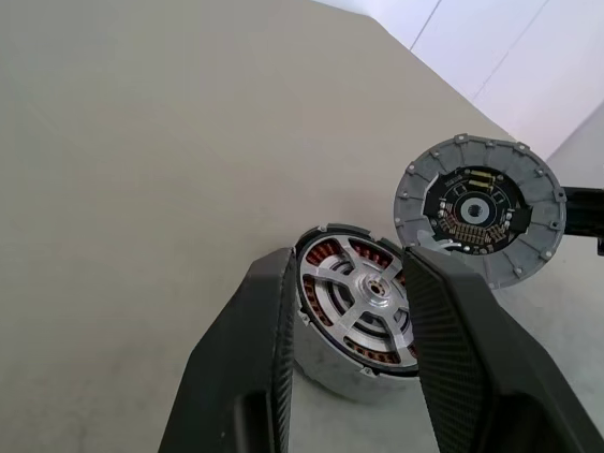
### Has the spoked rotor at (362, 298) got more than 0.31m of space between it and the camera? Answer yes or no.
No.

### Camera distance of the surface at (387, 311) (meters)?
0.201m.

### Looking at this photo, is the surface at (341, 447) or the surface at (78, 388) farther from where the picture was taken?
The surface at (341, 447).

